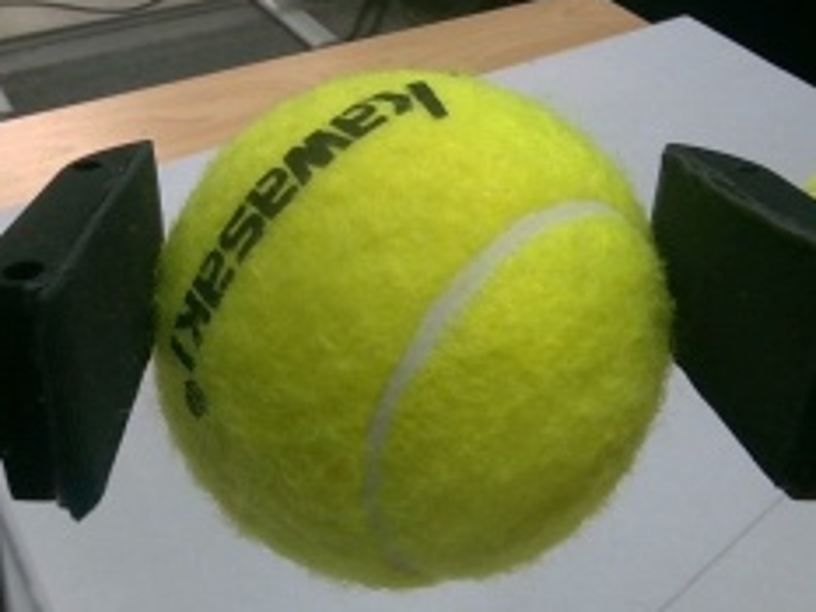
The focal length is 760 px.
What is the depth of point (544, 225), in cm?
7.0
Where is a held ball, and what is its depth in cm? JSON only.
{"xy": [411, 323], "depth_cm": 6.6}
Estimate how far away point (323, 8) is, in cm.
208.3
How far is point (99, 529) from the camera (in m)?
0.250
